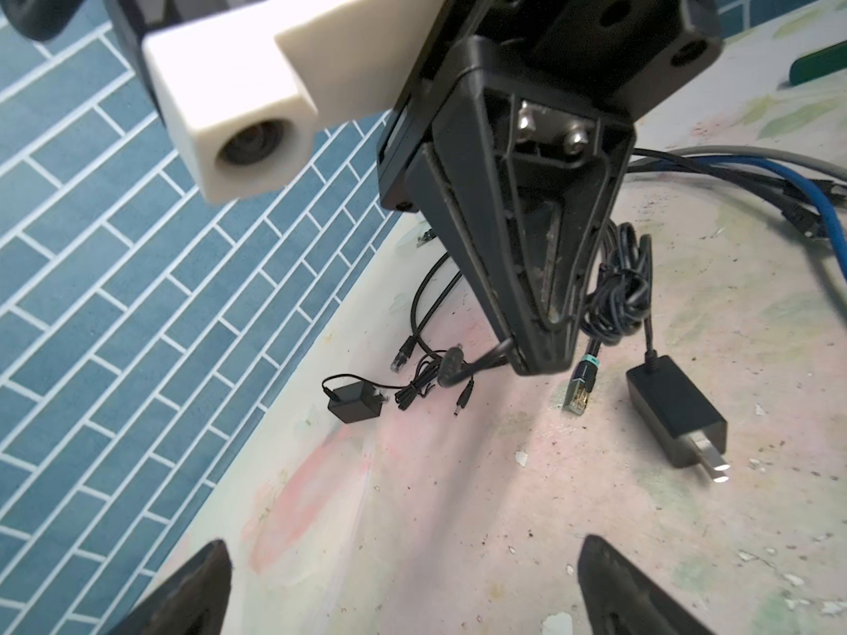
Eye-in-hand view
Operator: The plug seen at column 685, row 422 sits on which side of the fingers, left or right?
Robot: right
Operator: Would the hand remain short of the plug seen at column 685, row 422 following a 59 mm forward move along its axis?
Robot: Yes
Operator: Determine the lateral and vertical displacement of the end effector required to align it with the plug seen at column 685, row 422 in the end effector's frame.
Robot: Right: 155 mm, down: 31 mm
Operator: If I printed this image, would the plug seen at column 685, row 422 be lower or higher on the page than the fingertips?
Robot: Higher
